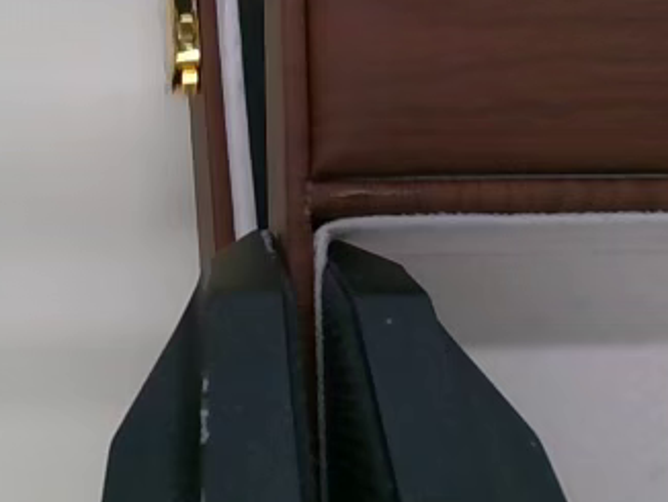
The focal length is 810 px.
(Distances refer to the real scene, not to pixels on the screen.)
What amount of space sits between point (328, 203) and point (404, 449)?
30mm

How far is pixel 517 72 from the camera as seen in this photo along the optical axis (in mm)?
92

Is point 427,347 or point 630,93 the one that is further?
point 630,93

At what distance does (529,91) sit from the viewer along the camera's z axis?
0.092 meters

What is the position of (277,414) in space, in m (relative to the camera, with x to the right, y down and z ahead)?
(-0.005, 0.013, 0.064)

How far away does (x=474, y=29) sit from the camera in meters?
0.092

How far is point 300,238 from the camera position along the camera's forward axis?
0.084 metres

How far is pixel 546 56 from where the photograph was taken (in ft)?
0.307

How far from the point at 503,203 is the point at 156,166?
0.130 m

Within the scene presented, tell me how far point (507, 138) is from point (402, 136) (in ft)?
0.039

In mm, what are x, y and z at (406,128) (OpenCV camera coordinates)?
(8, -13, 88)

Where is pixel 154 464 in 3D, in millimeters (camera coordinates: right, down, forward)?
(-14, 17, 64)

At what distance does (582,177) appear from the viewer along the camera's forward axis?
0.301 feet

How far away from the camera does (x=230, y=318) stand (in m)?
0.073

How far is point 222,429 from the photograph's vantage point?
0.063 m

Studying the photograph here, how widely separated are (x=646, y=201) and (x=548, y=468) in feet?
0.125

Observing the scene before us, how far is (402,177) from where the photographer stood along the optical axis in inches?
3.48
